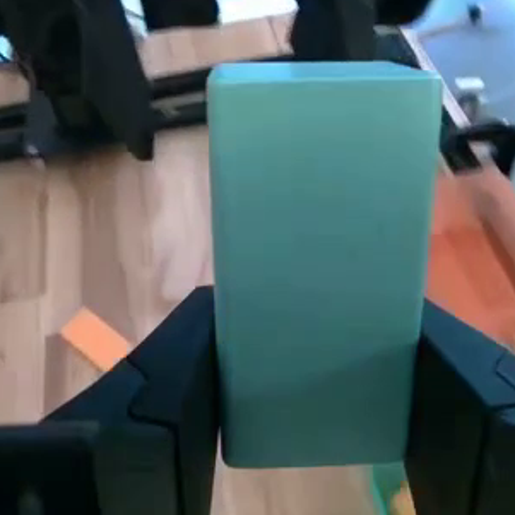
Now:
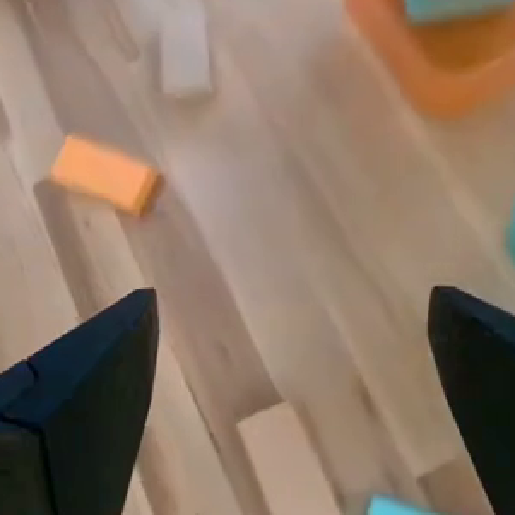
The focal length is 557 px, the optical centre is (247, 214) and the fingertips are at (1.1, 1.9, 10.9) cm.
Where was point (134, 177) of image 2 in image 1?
[117, 351]
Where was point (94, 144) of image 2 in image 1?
[99, 319]
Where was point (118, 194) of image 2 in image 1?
[102, 360]
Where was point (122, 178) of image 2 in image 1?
[108, 350]
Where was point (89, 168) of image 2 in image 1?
[89, 335]
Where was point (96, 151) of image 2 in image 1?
[98, 324]
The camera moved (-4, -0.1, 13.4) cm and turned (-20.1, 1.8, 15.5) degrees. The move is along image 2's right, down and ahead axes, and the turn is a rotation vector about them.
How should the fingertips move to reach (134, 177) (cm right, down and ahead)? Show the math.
Match in image 1: (117, 351)
Lens distortion: small, but the parallax is too slight for a reliable depth
Depth ~ 33.9 cm
Right of the camera = (x - centre x) * depth / focal length = (134 - 247) * 33.9 / 557 = -6.9 cm
Down from the camera = (y - centre y) * depth / focal length = (177 - 214) * 33.9 / 557 = -2.3 cm
Offset = (right, down, depth) - fingertips = (-6.9, -2.3, 33.9) - (1.1, 1.9, 10.9) = (-8.0, -4.2, 23.0) cm
Between the fingers? no
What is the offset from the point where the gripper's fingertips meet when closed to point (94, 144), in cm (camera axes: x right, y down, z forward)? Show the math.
Match in image 1: (99, 319)
Lens distortion: small
With the camera's turn undone = (99, 319) rotated by (20.1, -1.8, -15.5) degrees = (90, 162)
Parallax in y = 162 - 144 = 18 px
Pixels from centre = 162 - 214 = -52 px
Depth = (focal length * move down - pixels from centre * move ahead) / parallax = (557 * (-0.1) - (-52) * 13.4) / 18 = (-55.7 - (-696.8)) / 18 = 641.1 / 18 = 35.6 cm
Right of the camera = (x - centre x) * depth / focal length = (94 - 247) * 35.6 / 557 = -9.8 cm
Down from the camera = (y - centre y) * depth / focal length = (144 - 214) * 35.6 / 557 = -4.5 cm
Offset = (right, down, depth) - fingertips = (-9.8, -4.5, 35.6) - (1.1, 1.9, 10.9) = (-10.9, -6.4, 24.7) cm
Between the fingers? no
